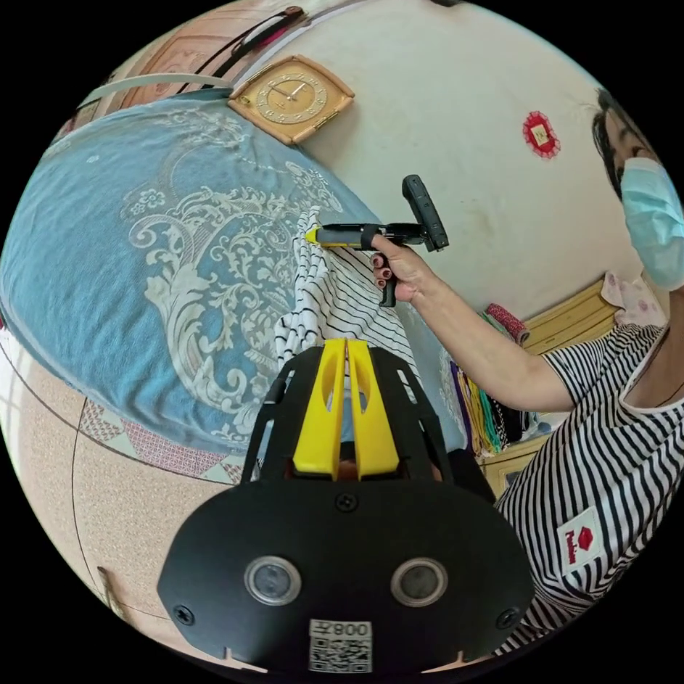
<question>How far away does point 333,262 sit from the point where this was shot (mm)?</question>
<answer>420 mm.</answer>
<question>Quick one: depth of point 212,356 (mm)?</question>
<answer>188 mm.</answer>
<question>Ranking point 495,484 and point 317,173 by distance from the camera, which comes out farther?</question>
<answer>Point 495,484.</answer>
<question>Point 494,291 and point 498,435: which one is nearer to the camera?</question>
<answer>Point 498,435.</answer>
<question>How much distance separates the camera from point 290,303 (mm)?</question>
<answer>318 mm.</answer>
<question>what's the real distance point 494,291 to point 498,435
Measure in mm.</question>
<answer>1348 mm.</answer>
